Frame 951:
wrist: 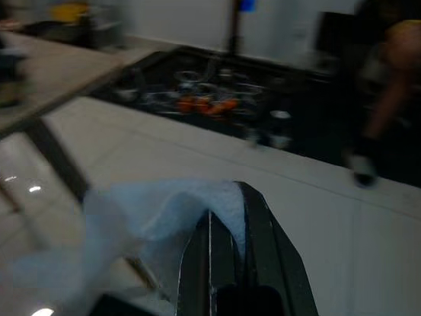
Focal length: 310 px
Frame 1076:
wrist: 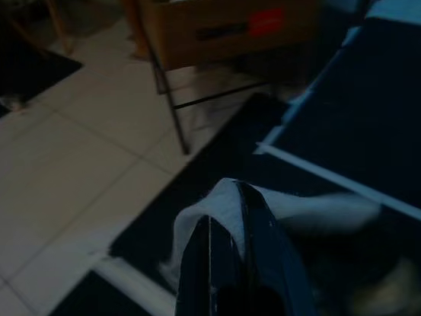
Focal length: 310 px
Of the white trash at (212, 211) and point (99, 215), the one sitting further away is point (99, 215).
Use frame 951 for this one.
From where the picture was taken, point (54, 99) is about 44.9 cm away.
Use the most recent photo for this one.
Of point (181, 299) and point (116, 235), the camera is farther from point (116, 235).
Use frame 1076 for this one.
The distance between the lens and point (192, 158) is 111.5 cm.
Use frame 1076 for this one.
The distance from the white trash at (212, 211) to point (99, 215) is 97.8 cm.
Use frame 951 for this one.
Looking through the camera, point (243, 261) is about 7.4 cm away.
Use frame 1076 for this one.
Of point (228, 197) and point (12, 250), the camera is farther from point (12, 250).
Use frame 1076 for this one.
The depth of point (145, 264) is 85.8 cm.
